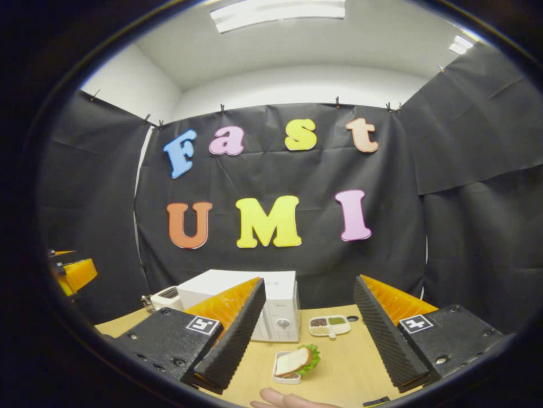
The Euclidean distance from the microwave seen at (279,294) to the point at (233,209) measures 63.3 cm.
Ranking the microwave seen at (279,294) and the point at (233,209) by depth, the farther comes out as the point at (233,209).
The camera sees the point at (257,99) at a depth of 148.6 cm.
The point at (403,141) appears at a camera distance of 82.6 cm.
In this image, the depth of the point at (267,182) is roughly 100.1 cm.
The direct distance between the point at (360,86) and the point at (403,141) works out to 114.8 cm.
